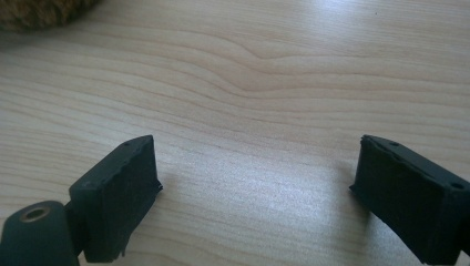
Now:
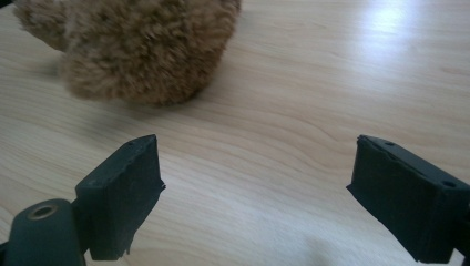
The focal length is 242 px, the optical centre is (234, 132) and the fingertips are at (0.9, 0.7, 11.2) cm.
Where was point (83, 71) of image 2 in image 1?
out of view
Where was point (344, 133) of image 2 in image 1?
[270, 49]
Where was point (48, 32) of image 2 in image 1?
out of view
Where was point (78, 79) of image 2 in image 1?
out of view
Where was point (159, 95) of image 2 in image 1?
[13, 10]
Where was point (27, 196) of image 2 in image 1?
out of view
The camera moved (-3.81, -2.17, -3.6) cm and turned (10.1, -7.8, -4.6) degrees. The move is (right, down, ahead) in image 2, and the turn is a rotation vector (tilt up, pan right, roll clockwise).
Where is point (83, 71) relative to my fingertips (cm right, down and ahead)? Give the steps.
Same point in image 1: out of view, so can't triangulate
Estimated depth ≈ 16.7 cm
Right of the camera = (x − centre x) × depth ÷ focal length = (83 − 234) × 16.7 ÷ 242 = -10.4 cm
Down from the camera = (y − centre y) × depth ÷ focal length = (71 − 132) × 16.7 ÷ 242 = -4.2 cm
From the fingertips = (right, down, depth) − fingertips = (-10.4, -4.2, 16.7) − (0.9, 0.7, 11.2) = (-11.3, -4.9, 5.5) cm
Between the fingers? no
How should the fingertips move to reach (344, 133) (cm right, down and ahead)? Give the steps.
Same point in image 1: (270, 49)
Lens distortion: small
With the camera's turn undone = (270, 49) rotated by (-10.1, 7.8, 4.6) degrees = (307, 97)
Parallax in x = 307 − 344 = -37 px
Pixels from centre = 307 − 234 = 73 px
Depth = (focal length × move right − pixels from centre × move ahead) ÷ parallax = (242 × (-3.81) − 73 × (-3.6)) ÷ (-37) = (-922.02 − (-262.8)) ÷ (-37) = -659.22 ÷ (-37) = 17.8 cm
Right of the camera = (x − centre x) × depth ÷ focal length = (344 − 234) × 17.8 ÷ 242 = 8.1 cm
Down from the camera = (y − centre y) × depth ÷ focal length = (133 − 132) × 17.8 ÷ 242 = 0.1 cm
From the fingertips = (right, down, depth) − fingertips = (8.1, 0.1, 17.8) − (0.9, 0.7, 11.2) = (7.2, -0.6, 6.6) cm
Between the fingers? no
